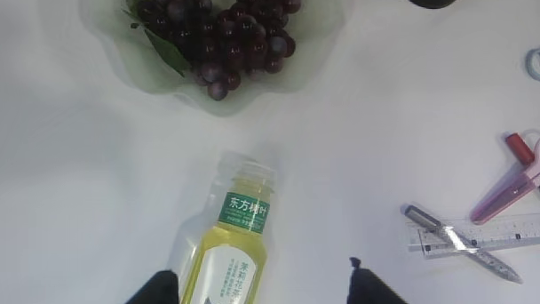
Operator: If you walked around to the far side and faced the camera, would the bottle at 221,287 be on your left or right relative to the scissors at 525,182?
Robot: right
Operator: If the scissors at 525,182 should be pushed toward the bottle at 221,287, do the fingers go on its right or left side in the camera image?
Robot: right
